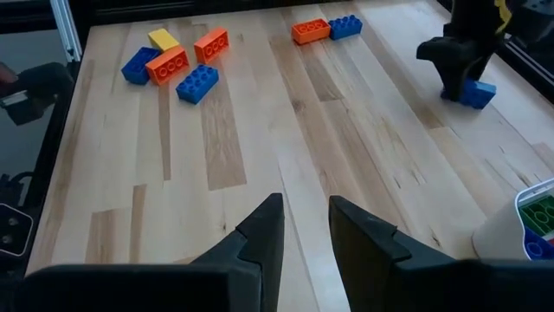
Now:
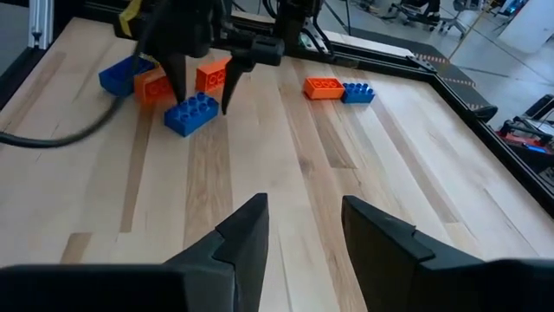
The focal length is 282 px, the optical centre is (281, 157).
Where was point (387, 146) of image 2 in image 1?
[375, 71]
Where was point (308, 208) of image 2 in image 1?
[301, 139]
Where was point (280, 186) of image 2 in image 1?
[277, 126]
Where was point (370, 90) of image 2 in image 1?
[357, 21]
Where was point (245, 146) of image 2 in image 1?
[245, 100]
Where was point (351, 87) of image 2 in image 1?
[337, 23]
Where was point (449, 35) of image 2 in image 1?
out of view
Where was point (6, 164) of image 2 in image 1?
[82, 150]
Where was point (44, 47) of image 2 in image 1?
[78, 59]
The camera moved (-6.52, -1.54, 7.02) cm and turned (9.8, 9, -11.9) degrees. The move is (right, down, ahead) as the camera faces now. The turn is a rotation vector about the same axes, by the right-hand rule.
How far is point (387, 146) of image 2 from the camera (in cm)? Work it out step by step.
In image 1: (375, 71)
Lens distortion: small
Without the rotation = (375, 71) rotated by (-9.8, -9, 11.9) degrees = (336, 139)
Parallax in x = 336 - 387 = -51 px
Pixels from centre = 336 - 281 = 55 px
Depth = (focal length · move right - pixels from centre · move ahead) / parallax = (282 · (-6.52) - 55 · 7.02) / (-51) = (-1838.64 - 386.1) / (-51) = -2224.74 / (-51) = 43.6 cm
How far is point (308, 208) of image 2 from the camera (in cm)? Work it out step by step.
In image 1: (301, 139)
Lens distortion: small
Without the rotation = (301, 139) rotated by (-9.8, -9, 11.9) degrees = (255, 187)
Parallax in x = 255 - 308 = -53 px
Pixels from centre = 255 - 281 = -26 px
Depth = (focal length · move right - pixels from centre · move ahead) / parallax = (282 · (-6.52) - (-26) · 7.02) / (-53) = (-1838.64 - (-182.52)) / (-53) = -1656.12 / (-53) = 31.2 cm
